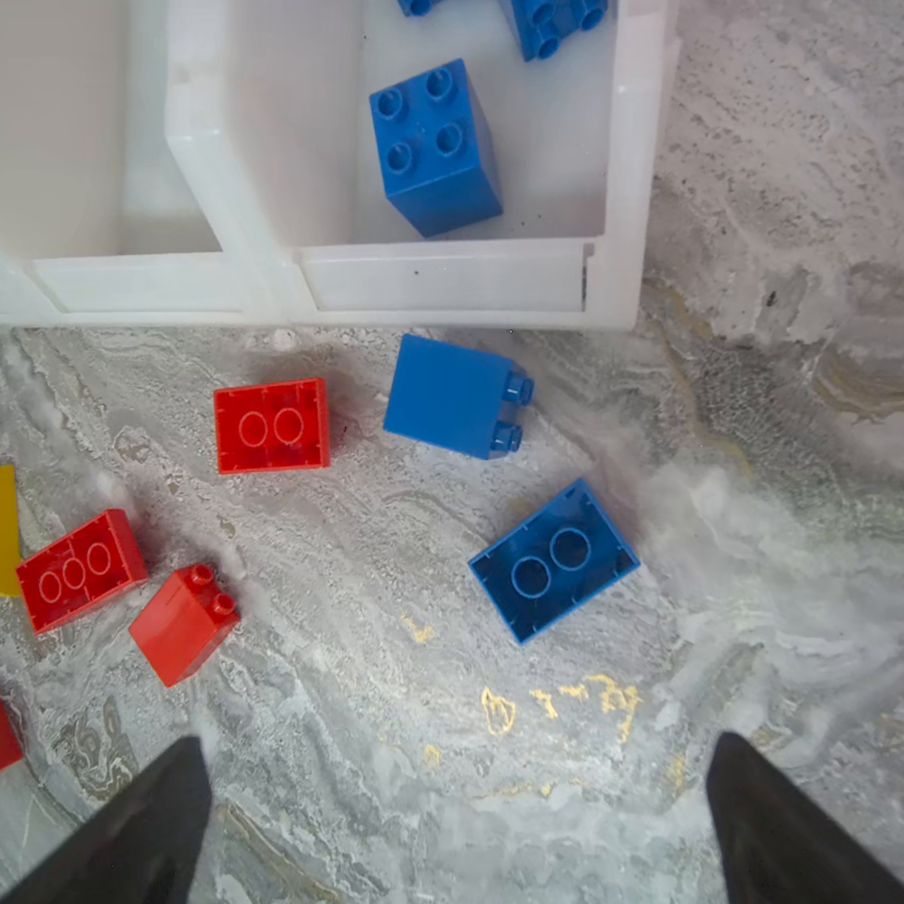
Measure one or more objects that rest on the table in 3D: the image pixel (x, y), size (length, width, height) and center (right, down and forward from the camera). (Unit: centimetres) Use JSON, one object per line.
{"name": "red toy brick", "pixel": [276, 427], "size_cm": [4.9, 3.1, 2.3], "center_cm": [-6.7, -0.9, 22.1]}
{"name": "red toy brick", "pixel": [178, 630], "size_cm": [4.2, 3.4, 1.6], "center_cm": [-11.5, 7.1, 24.2]}

